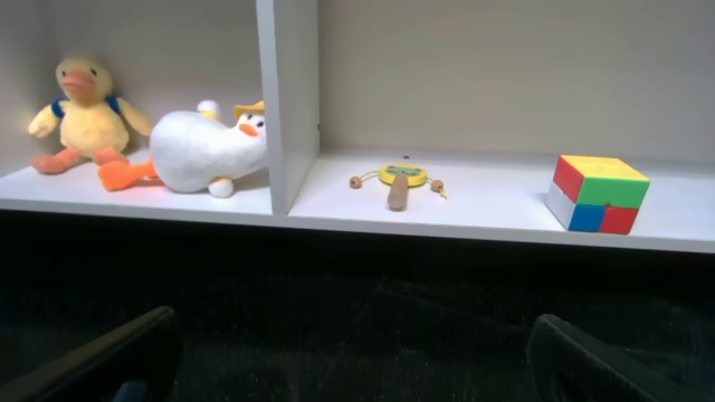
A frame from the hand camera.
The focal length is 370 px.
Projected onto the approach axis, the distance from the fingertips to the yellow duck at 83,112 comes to 0.306 meters.
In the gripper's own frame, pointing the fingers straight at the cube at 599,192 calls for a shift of 0.191 meters right and 0.056 meters down.
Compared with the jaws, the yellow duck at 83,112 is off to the left.
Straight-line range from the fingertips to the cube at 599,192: 0.276 meters.
